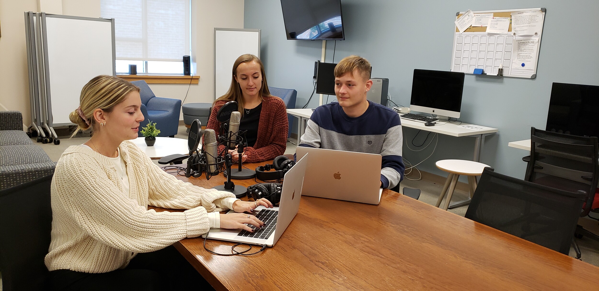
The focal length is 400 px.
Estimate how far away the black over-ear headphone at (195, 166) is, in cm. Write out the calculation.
Edges: (197, 151), (194, 177)
Actual span across the line of sight ≈ 11.8 cm
Apparent span = √((197 - 194)² + (177 - 151)²) = 26 px
Depth = focal length × actual span / apparent span = 400 × 11.8 / 26 = 181.5 cm
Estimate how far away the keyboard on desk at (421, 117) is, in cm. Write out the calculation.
Edges: (402, 114), (435, 121)
Actual span across the line of sight ≈ 33.0 cm
Apparent span = √((435 - 402)² + (121 - 114)²) = 34 px
Depth = focal length × actual span / apparent span = 400 × 33.0 / 34 = 388.2 cm
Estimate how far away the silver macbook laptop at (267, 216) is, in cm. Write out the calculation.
Edges: (202, 236), (307, 153)
Actual span across the line of sight ≈ 42.1 cm
Apparent span = √((307 - 202)² + (236 - 153)²) = 134 px
Depth = focal length × actual span / apparent span = 400 × 42.1 / 134 = 125.7 cm
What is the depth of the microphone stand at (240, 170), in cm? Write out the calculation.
Edges: (242, 131), (242, 179)
Actual span across the line of sight ≈ 22.2 cm
Apparent span = 179 - 131 = 48 px
Depth = focal length × actual span / apparent span = 400 × 22.2 / 48 = 185.0 cm
